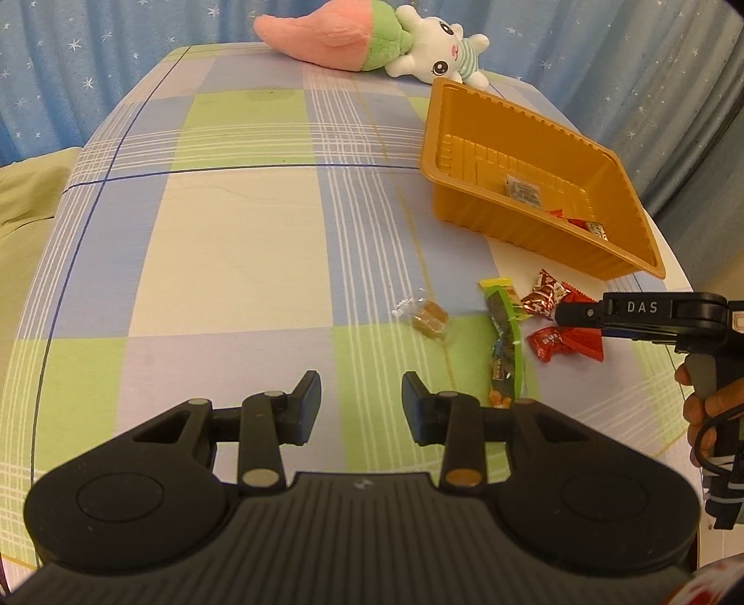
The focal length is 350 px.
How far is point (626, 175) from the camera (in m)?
0.330
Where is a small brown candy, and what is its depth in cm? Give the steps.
Position in the image: (423, 317)
Edges: (414, 328), (430, 300)
Size in pixels = √((430 − 414)² + (328 − 300)²) = 32 px
Actual size ≈ 2.3 cm
Distance = focal length × actual size / size in pixels = 350 × 2.3 / 32 = 25.2 cm
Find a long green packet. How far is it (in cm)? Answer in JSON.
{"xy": [504, 339], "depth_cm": 22.2}
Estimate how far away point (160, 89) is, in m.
0.378
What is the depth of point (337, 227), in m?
0.284
